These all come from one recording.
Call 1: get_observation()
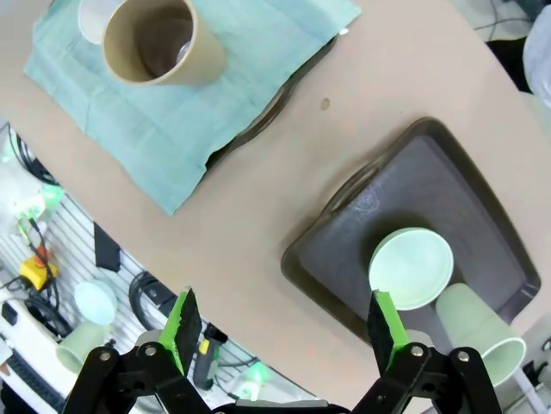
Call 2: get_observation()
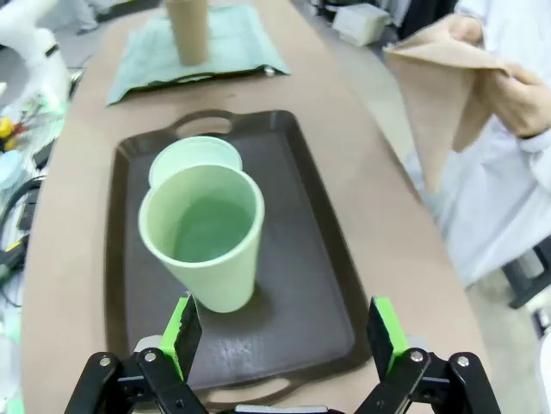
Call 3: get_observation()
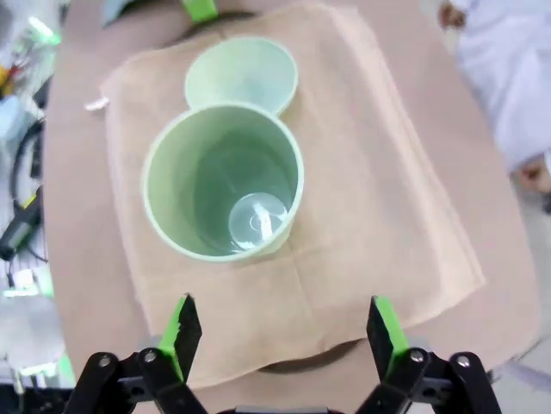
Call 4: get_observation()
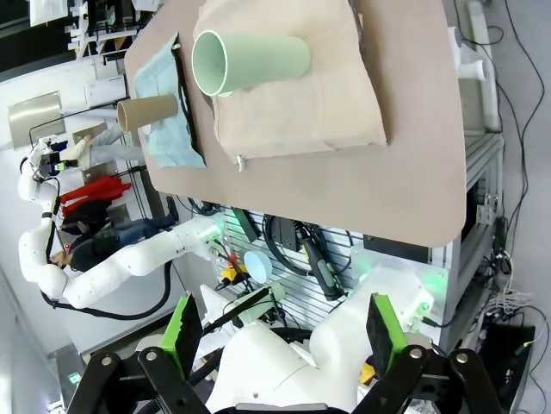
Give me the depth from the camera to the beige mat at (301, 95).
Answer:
Around 45.9 cm.
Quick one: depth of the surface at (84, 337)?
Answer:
Somewhere near 406.3 cm.
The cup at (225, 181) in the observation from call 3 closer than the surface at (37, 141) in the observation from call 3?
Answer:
yep
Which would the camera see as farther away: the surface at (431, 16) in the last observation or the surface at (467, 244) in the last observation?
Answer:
The surface at (467, 244) in the last observation is the more distant one.
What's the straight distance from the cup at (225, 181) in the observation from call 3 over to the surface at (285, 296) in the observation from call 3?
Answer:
I'd say 12.2 cm.
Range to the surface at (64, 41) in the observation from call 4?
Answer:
About 292.7 cm.
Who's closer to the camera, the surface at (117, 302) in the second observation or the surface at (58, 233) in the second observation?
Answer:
The surface at (117, 302) in the second observation is closest.
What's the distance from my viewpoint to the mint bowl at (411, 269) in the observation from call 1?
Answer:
Roughly 38.0 cm from the viewpoint.
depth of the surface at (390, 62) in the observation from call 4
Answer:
The surface at (390, 62) in the observation from call 4 sits about 34.9 cm away.
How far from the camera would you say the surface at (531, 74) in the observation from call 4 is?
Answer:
Approximately 75.3 cm.
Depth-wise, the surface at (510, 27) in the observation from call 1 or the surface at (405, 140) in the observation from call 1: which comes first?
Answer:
The surface at (405, 140) in the observation from call 1 is closest.
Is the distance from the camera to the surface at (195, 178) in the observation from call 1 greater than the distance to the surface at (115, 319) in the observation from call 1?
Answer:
nope
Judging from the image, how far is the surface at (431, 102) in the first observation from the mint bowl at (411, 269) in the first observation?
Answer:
roughly 21.8 cm
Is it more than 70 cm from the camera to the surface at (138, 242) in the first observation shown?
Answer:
nope
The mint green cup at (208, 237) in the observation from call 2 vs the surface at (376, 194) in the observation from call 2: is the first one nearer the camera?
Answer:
yep
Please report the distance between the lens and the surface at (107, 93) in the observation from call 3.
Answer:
That's 36.7 cm.
